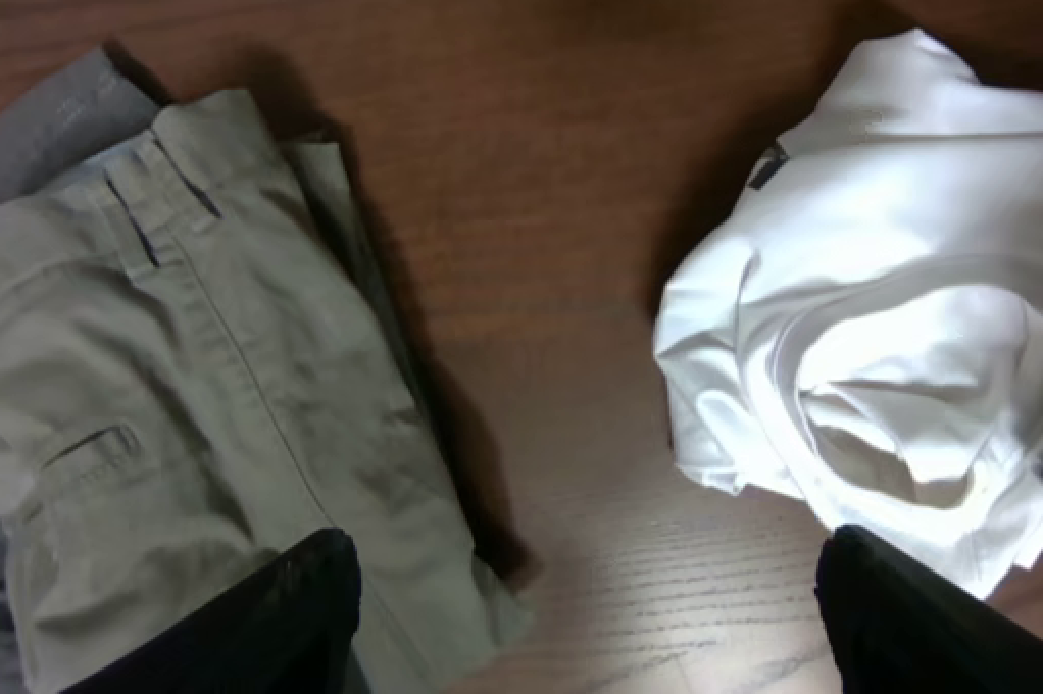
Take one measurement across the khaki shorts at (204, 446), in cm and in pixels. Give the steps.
Real span ≈ 16.8 cm
Edges: (11, 543), (390, 355)
Span in pixels = √((390 − 11)² + (543 − 355)²) = 423 px
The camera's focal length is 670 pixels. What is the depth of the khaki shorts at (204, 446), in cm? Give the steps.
Depth = focal length × real span ÷ span in pixels = 670 × 16.8 ÷ 423 = 26.6 cm
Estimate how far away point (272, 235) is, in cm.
27.5
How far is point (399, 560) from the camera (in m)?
0.281
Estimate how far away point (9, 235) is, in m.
0.264
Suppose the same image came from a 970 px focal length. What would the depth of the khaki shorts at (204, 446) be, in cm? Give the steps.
Depth = focal length × real span ÷ span in pixels = 970 × 16.8 ÷ 423 = 38.5 cm
